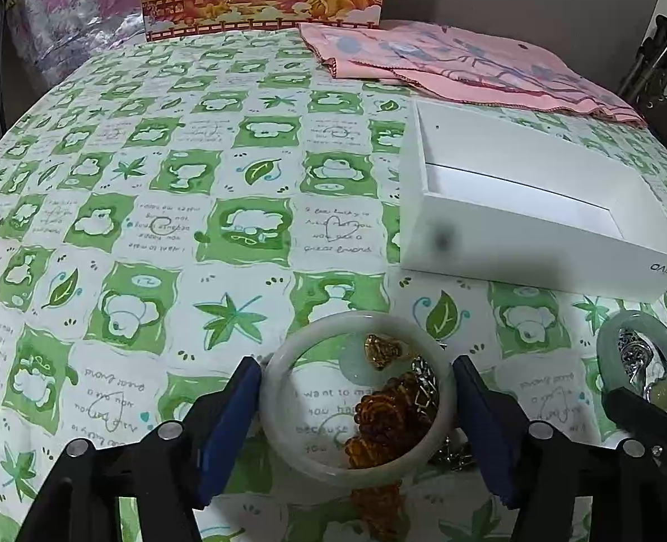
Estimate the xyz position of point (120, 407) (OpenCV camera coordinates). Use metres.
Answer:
(-0.085, 0.053, 0.109)

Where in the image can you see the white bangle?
(357,396)

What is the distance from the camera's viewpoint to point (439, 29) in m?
0.51

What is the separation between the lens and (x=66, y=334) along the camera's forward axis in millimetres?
123

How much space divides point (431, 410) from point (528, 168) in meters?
0.18

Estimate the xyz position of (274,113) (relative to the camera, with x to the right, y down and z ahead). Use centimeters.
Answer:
(-4.6, -11.9, 23.9)

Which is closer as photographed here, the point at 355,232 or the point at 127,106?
the point at 355,232

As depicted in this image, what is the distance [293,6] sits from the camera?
0.40 meters

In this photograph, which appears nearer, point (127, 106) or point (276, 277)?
point (276, 277)

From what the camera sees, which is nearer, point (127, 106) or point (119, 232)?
point (119, 232)

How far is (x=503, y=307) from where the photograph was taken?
0.15m

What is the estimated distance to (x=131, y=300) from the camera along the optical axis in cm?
13.8

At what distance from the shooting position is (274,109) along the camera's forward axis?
24.4 centimetres

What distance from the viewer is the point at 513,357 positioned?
13.5 centimetres

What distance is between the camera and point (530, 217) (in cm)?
12.4

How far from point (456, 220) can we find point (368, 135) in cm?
12.6

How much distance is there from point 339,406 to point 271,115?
21.0 cm

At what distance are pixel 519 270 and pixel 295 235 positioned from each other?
0.11 metres
